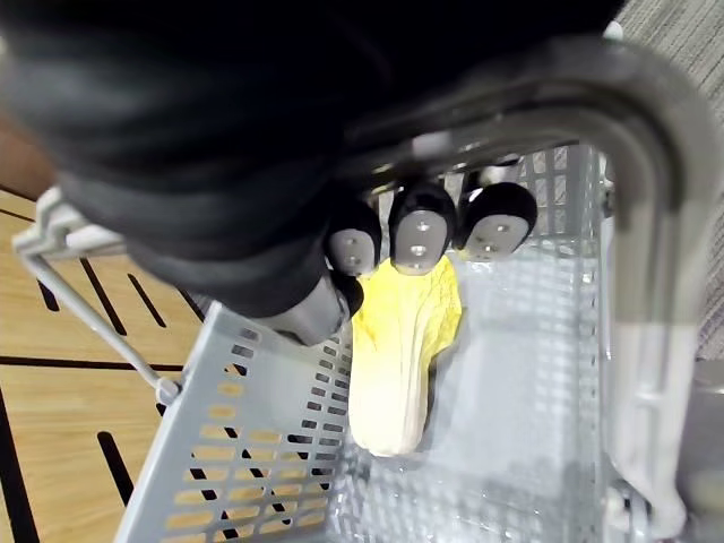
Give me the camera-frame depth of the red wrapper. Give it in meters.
There isn't a red wrapper in this view.

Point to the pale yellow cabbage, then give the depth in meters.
(398, 358), 0.285m

